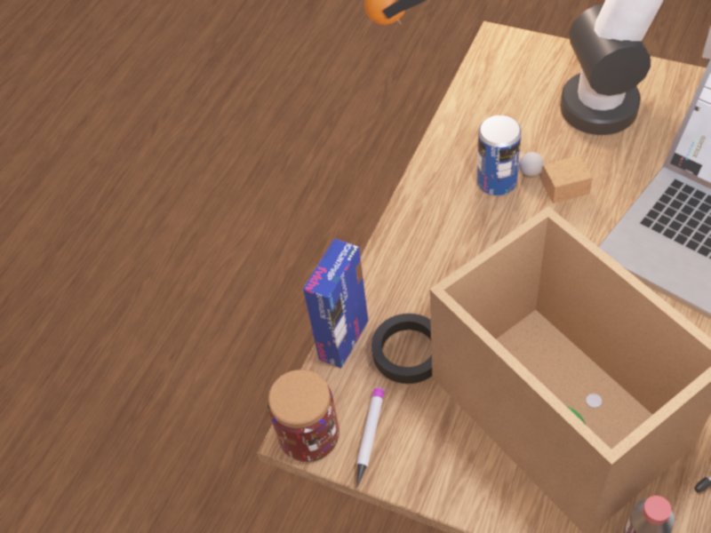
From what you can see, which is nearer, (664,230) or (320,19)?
(664,230)

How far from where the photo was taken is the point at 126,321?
2.393 m

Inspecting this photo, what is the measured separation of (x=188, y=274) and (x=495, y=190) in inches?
46.16

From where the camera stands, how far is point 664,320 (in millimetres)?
1121

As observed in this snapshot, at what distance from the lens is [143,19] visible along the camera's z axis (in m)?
3.103

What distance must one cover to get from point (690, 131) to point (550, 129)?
0.758ft

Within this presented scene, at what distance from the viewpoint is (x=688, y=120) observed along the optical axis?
146.8cm

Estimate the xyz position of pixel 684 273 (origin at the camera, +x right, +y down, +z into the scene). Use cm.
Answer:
(48.6, 1.0, 138.9)

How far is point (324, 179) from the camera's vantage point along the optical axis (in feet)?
8.603

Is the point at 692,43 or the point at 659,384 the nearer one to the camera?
the point at 659,384

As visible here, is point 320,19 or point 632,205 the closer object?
point 632,205

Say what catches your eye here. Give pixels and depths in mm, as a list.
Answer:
- jar (303,415): 1188 mm

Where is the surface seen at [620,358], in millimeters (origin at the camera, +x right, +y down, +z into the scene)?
(354, 123, 1256)

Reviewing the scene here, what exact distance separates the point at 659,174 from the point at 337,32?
1688mm

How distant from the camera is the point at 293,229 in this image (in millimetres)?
2526

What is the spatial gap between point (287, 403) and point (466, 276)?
0.913 feet

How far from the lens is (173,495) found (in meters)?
2.103

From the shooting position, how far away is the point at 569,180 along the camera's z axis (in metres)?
1.475
